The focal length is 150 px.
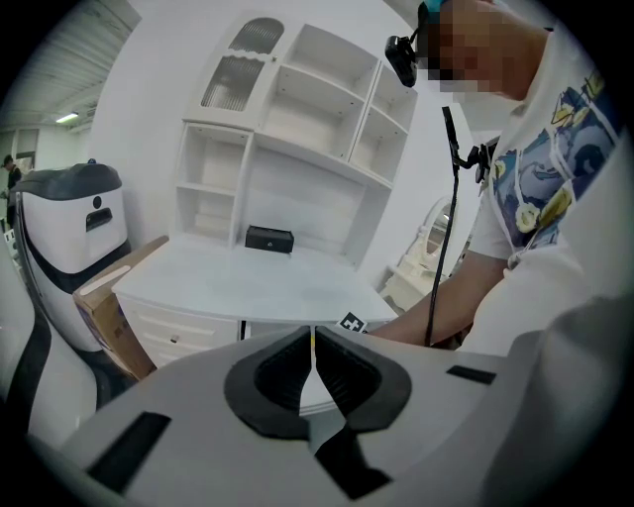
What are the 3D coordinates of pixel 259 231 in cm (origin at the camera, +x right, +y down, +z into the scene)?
(-28.1, -11.2, 72.7)

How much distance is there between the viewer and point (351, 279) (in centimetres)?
71.9

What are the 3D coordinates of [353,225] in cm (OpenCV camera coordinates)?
(24.5, -17.8, 92.4)

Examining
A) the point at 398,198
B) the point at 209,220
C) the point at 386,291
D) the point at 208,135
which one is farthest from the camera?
the point at 386,291

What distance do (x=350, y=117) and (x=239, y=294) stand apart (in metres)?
0.874

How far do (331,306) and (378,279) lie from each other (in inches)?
35.30

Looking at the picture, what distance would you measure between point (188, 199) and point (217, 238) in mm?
230

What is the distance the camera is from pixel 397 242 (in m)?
1.099

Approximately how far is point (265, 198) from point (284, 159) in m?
0.222

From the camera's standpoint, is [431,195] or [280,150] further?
[431,195]

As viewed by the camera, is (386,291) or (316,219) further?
(386,291)

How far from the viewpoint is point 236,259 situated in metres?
0.556

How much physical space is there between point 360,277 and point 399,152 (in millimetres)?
685

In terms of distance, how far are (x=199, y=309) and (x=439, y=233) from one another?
1.828m

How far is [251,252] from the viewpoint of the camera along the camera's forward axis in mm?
653

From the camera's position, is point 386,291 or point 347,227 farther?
point 386,291

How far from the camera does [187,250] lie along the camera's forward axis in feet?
1.603

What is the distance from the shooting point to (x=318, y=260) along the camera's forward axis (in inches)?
31.49

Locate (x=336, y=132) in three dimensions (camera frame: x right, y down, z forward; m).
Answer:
(0.117, -0.651, 0.670)

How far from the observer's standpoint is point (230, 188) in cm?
67.5

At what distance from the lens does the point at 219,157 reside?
593mm

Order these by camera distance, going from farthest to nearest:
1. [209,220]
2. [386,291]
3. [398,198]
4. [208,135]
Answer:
[386,291] → [398,198] → [209,220] → [208,135]

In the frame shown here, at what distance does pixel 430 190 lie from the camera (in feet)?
3.176
